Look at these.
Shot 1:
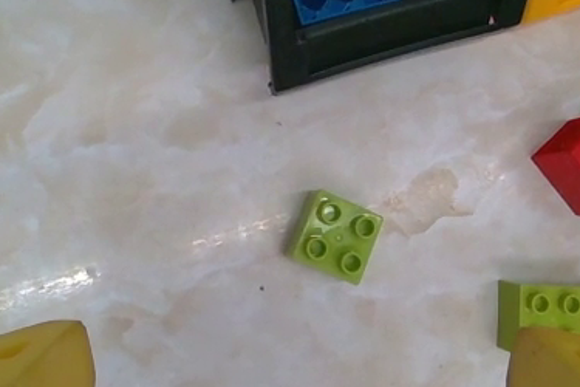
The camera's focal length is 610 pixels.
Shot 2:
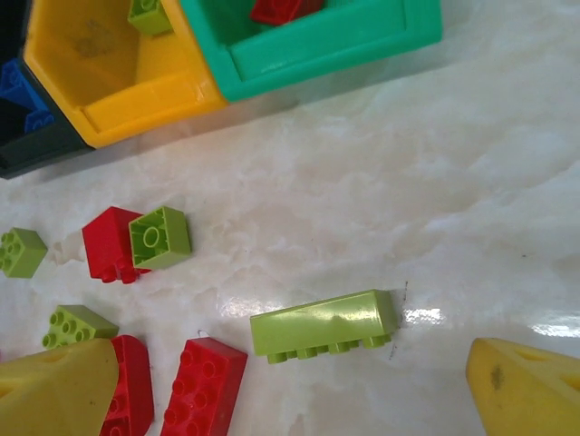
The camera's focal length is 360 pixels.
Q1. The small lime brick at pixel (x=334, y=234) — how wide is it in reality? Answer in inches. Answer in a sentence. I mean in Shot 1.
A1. The physical width of the small lime brick at pixel (x=334, y=234) comes out to 1.4 inches.

